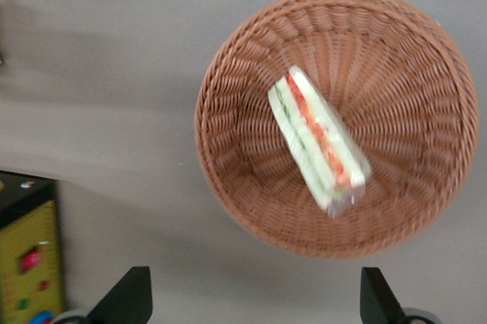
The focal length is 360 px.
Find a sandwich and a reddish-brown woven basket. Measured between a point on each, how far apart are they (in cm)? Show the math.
Sandwich: at (334, 169), depth: about 31.6 cm
Reddish-brown woven basket: at (378, 57), depth: about 38.1 cm
Gap across the image: about 13.1 cm
Depth gap = 38.1 - 31.6 = 6.5 cm
Distance = sqrt(gap across the image^2 + depth gap^2) = sqrt(13.1^2 + 6.5^2) = 14.6 cm
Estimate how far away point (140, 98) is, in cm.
43.2
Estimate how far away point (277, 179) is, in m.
0.44
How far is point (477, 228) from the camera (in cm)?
45.2
